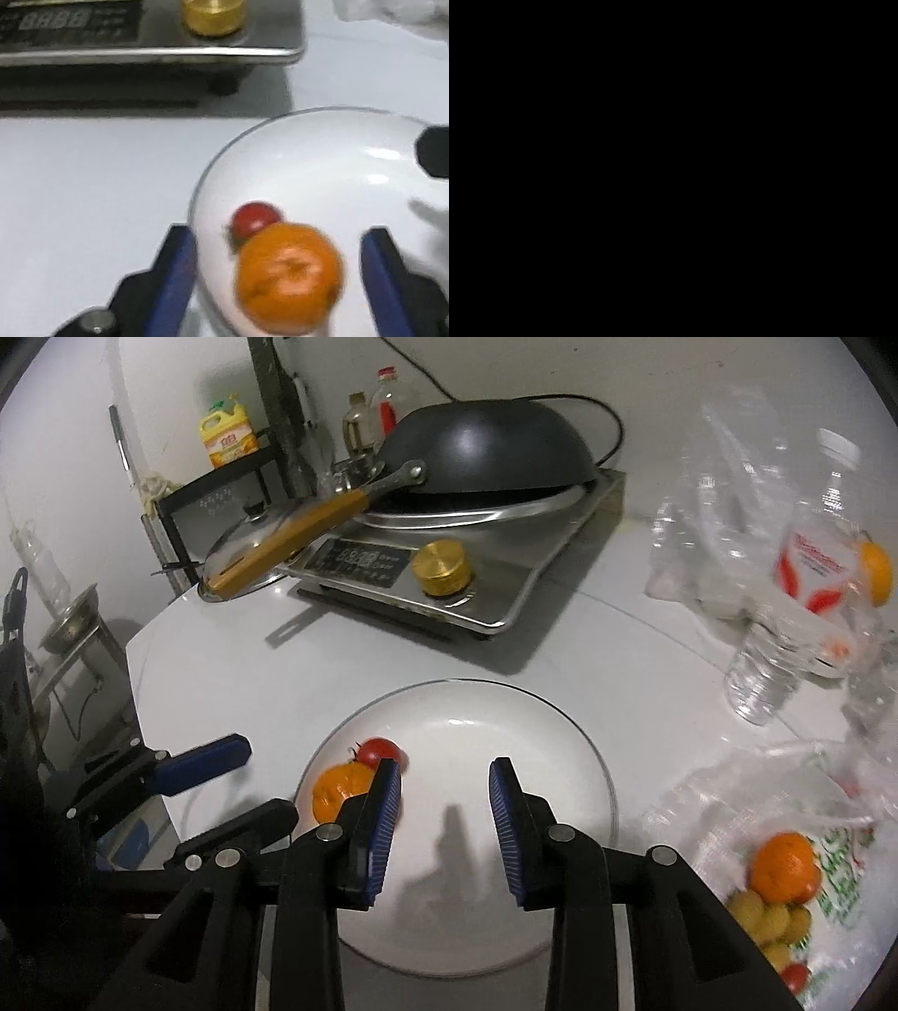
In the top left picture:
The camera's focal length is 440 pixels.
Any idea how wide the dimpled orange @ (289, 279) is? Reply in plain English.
Approximately 4cm.
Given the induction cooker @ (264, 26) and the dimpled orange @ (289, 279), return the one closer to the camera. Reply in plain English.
Going with the dimpled orange.
